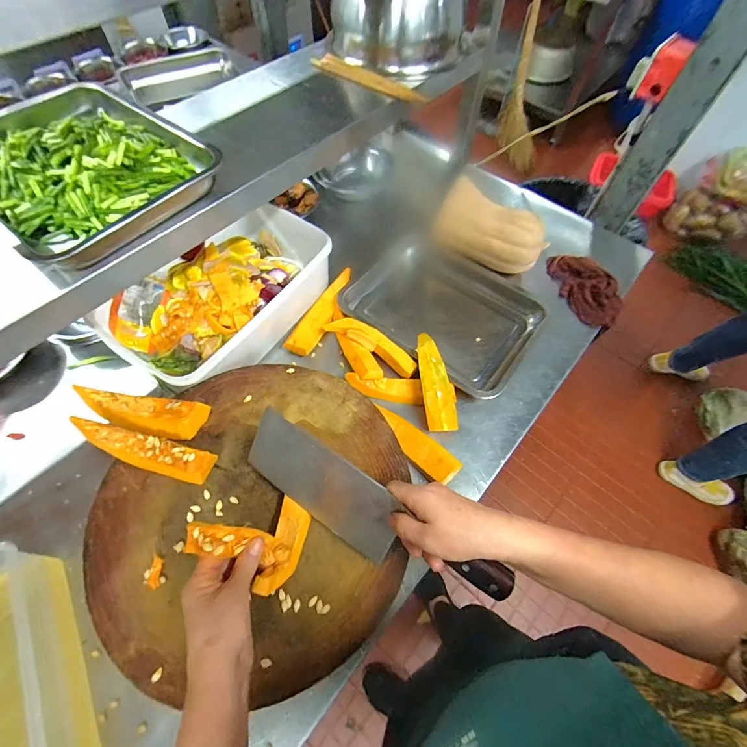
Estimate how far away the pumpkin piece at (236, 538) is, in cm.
40.6
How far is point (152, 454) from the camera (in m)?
0.449
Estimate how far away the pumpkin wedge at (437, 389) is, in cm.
60.8
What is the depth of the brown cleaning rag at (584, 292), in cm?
76.3
